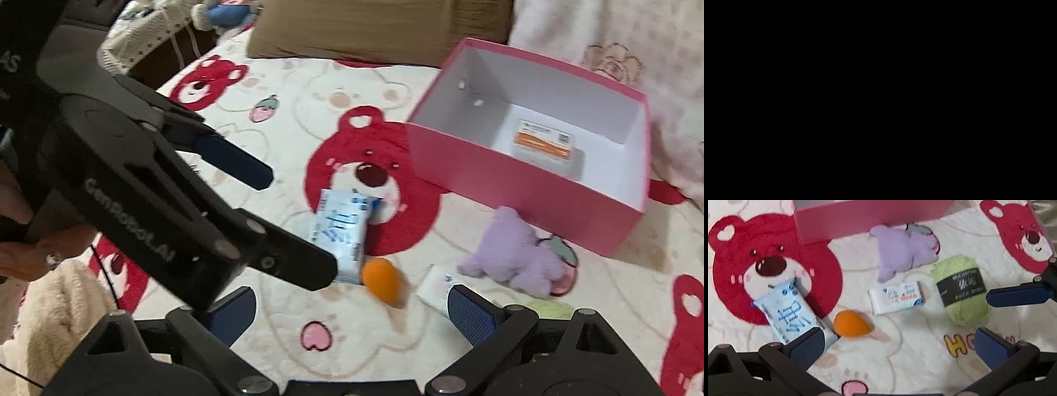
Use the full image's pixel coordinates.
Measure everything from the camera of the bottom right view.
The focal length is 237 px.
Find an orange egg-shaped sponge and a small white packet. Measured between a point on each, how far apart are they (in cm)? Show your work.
Orange egg-shaped sponge: pixel (850, 323), depth ≈ 32.6 cm
Small white packet: pixel (897, 296), depth ≈ 36.9 cm
Difference in the image plane ≈ 7.5 cm
Depth difference = 36.9 - 32.6 = 4.3 cm
Total distance = √(difference in the image plane² + depth difference²) = √(7.5² + 4.3²) = 8.6 cm
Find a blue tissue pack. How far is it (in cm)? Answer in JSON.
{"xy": [790, 314], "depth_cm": 31.1}
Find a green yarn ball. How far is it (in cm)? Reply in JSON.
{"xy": [960, 290], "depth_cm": 35.0}
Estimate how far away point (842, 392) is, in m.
0.300
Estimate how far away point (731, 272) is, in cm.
32.3
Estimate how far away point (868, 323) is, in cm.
35.9
